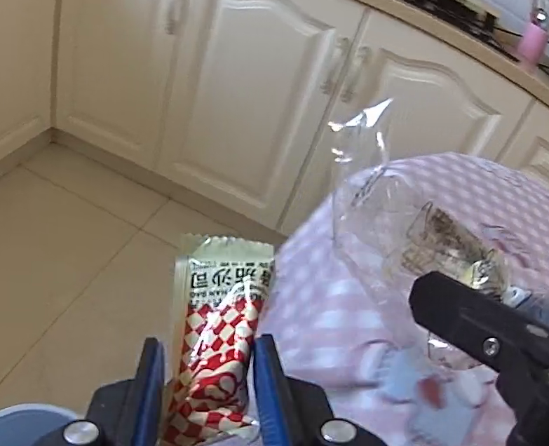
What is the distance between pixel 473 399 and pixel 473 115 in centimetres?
79.7

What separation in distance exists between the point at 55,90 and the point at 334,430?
54.04 inches

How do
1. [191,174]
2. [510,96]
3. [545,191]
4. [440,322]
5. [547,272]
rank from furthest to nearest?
[191,174], [510,96], [545,191], [547,272], [440,322]

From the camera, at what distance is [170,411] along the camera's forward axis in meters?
0.114

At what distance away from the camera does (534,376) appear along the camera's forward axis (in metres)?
0.081

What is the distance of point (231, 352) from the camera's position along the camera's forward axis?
119 mm

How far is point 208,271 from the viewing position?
140mm

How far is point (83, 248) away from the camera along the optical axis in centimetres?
105.8

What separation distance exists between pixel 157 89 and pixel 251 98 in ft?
0.868

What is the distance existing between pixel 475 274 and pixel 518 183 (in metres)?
0.413

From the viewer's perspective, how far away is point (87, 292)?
96.7 cm

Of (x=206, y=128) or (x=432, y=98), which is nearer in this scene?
(x=432, y=98)

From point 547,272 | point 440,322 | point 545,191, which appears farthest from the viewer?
point 545,191

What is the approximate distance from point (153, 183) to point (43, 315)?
550 mm

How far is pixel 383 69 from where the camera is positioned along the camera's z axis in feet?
2.868

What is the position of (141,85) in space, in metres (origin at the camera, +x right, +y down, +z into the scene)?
(-0.348, -0.375, 1.088)

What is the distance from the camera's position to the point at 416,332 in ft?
0.497

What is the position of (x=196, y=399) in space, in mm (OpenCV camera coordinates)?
(-21, 50, 115)

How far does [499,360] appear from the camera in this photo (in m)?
0.100

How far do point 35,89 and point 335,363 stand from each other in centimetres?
122.4

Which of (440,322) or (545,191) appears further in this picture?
(545,191)

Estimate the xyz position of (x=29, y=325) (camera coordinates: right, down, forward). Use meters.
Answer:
(-0.551, 0.233, 0.847)
